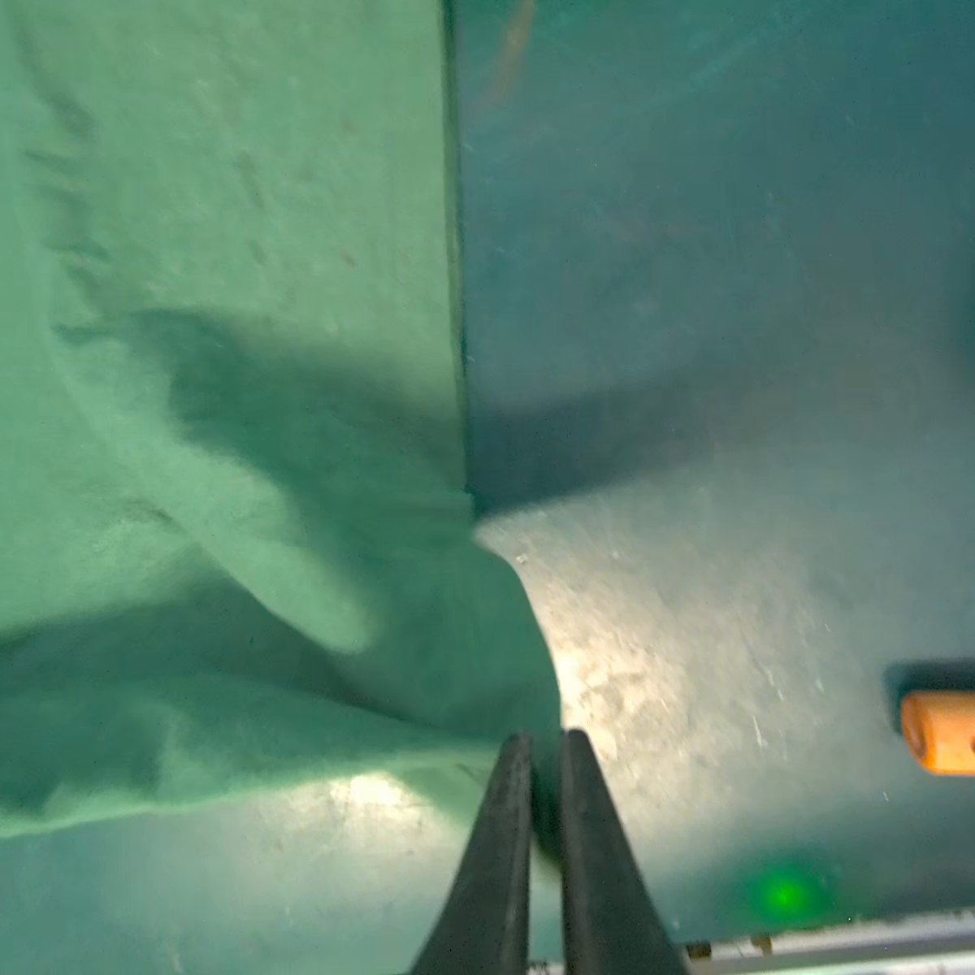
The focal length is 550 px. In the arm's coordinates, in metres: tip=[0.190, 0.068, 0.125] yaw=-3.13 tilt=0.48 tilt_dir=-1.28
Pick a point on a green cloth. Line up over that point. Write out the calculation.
Green cloth: at (129, 580)
Where the gripper would land: (573, 596)
Error right in the image: about -0.181 m
Error up in the image: about 0.003 m
Image right, in the arm's axes = (cos(yaw), sin(yaw)) = (cos(-3.13), sin(-3.13)) = (-1.000, -0.012)
Image up, in the arm's axes = (-sin(yaw), cos(yaw)) = (0.012, -1.000)
Move = error right * image right + error up * image up = -0.181 * (-1.000, -0.012) + 0.003 * (0.012, -1.000) = (0.181, -0.001) m
Target = tip + move = (0.190, 0.068) + (0.181, -0.001) = (0.371, 0.067) m
Distance to move = sqrt(0.181^2 + (-0.001)^2) = 0.181 m
Already lined up (within 0.02 m)? 0.181 >= 0.02, so no
